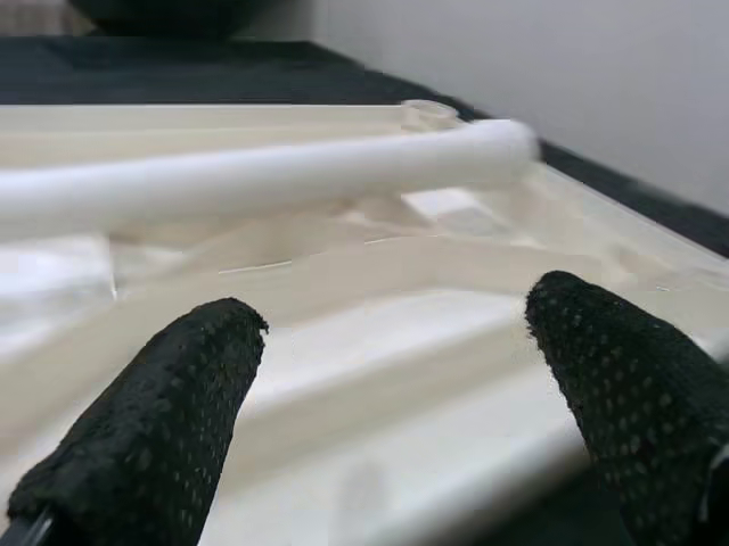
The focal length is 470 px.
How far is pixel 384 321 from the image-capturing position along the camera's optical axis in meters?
0.23

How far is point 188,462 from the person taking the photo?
0.07m

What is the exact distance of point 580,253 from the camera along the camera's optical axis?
0.31 m

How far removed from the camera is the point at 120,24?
81.6 cm

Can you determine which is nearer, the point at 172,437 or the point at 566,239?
the point at 172,437

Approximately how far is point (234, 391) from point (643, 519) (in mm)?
68

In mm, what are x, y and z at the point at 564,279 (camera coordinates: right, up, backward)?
(42, -2, -98)

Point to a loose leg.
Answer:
[263,175]

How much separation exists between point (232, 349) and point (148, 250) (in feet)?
0.59

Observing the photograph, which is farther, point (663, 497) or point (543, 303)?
point (543, 303)

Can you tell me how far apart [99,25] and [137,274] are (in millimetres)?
842

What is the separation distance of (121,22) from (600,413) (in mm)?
992

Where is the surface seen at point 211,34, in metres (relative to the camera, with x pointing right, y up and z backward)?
(-0.281, 0.427, -0.827)

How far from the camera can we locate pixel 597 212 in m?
0.32

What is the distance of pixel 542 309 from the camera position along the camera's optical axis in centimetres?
9.6

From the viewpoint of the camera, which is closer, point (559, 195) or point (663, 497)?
point (663, 497)

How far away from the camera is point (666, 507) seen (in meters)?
0.06

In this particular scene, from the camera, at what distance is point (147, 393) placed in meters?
0.06
